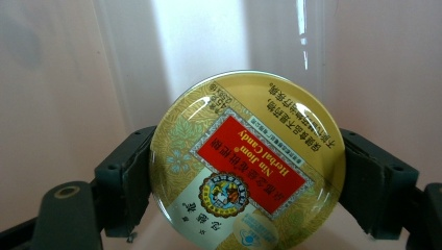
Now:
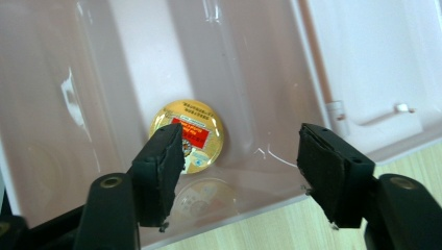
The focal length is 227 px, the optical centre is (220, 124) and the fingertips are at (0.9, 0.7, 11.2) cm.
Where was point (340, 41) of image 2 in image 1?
out of view
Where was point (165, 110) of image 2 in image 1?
[213, 90]
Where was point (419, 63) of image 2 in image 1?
out of view
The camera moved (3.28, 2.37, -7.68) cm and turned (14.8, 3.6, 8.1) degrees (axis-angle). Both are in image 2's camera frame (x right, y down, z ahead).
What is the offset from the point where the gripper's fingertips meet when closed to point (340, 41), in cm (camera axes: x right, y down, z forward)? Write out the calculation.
Same point in image 1: out of view, so can't triangulate
Depth by eye ~ 16.0 cm
Right of the camera = (x - centre x) * depth / focal length = (340 - 220) * 16.0 / 227 = 8.5 cm
Down from the camera = (y - centre y) * depth / focal length = (41 - 124) * 16.0 / 227 = -5.9 cm
Offset = (right, down, depth) - fingertips = (8.5, -5.9, 16.0) - (0.9, 0.7, 11.2) = (7.6, -6.6, 4.8) cm
Between the fingers? no
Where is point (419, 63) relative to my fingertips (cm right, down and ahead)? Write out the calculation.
Same point in image 1: out of view, so can't triangulate
Depth by eye ~ 18.3 cm
Right of the camera ~ 16.2 cm
Down from the camera ~ -5.0 cm
Offset = (right, down, depth) - fingertips = (16.2, -5.0, 18.3) - (0.9, 0.7, 11.2) = (15.3, -5.7, 7.1) cm
Between the fingers? no
